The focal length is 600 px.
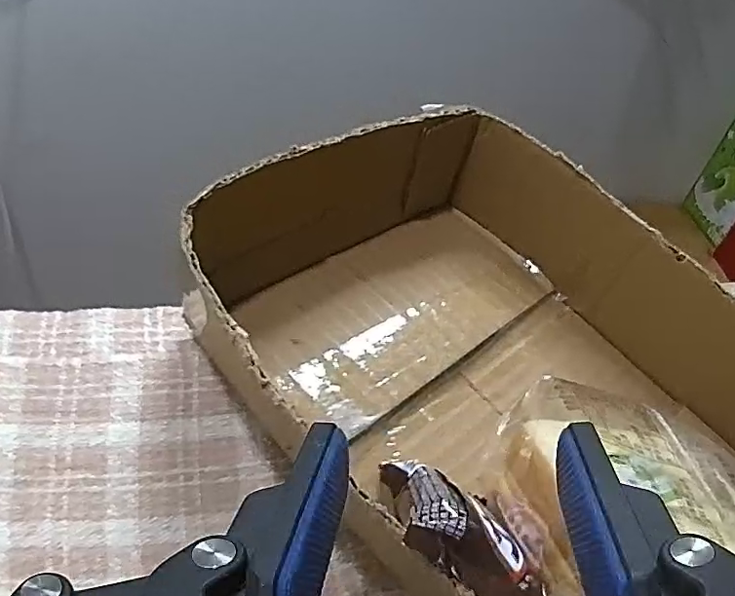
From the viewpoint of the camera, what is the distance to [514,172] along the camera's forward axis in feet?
0.905

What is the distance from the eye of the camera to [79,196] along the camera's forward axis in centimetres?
62.3

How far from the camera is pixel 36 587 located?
70 millimetres

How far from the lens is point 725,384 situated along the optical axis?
228 mm

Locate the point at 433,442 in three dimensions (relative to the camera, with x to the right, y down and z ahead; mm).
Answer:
(24, 54, 220)

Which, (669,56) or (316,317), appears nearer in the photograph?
(316,317)

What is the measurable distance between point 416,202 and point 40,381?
191mm

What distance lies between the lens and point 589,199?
252 millimetres

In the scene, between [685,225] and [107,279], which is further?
[685,225]

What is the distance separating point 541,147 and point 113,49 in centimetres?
44.7

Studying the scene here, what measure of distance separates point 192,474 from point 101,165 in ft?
1.669

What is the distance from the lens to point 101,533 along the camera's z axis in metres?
0.175

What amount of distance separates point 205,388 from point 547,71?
1.839ft

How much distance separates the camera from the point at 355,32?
0.550 m

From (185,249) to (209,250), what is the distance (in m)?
0.031

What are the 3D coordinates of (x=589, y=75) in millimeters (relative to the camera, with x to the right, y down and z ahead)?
(254, -262, 632)

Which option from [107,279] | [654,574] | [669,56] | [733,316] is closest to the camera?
[654,574]

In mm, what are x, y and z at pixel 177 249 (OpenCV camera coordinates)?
(-234, -58, 711)

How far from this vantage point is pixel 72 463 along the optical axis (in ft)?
0.617

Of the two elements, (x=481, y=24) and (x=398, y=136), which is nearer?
(x=398, y=136)

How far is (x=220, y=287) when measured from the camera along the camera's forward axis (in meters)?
0.232

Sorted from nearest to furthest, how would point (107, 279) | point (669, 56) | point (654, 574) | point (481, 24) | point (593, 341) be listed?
point (654, 574), point (593, 341), point (481, 24), point (669, 56), point (107, 279)

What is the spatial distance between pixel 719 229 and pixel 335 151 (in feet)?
2.466
